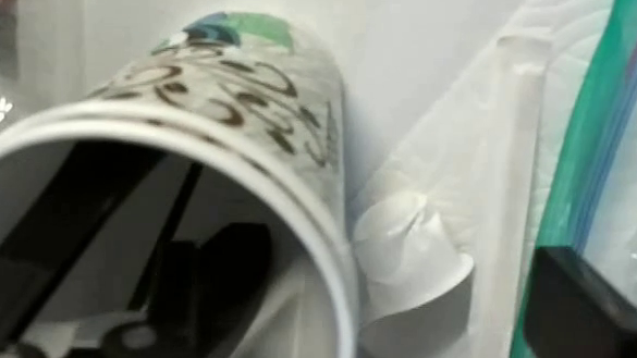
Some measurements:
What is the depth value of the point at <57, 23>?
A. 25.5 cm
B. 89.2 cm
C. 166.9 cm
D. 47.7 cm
A
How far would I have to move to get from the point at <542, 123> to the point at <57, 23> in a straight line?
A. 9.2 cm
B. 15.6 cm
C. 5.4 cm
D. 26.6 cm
B
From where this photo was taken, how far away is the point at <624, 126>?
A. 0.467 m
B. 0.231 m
B
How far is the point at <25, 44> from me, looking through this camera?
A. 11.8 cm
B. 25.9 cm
B
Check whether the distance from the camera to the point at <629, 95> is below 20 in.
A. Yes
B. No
A
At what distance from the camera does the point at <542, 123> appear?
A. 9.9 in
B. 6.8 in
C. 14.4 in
A
